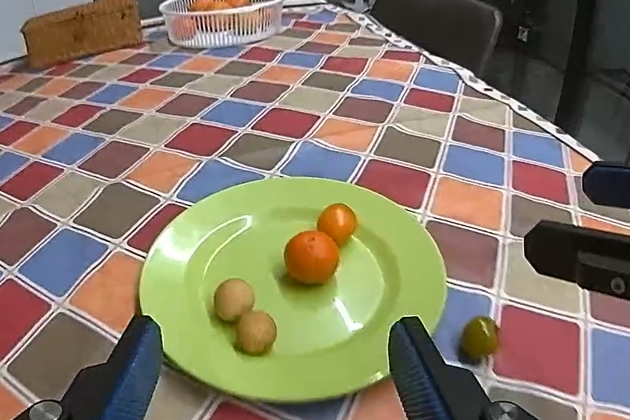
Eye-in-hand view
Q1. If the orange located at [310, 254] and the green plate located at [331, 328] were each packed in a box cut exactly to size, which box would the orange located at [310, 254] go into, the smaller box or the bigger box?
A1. The smaller box

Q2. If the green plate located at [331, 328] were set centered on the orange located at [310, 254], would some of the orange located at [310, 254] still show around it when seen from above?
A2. No

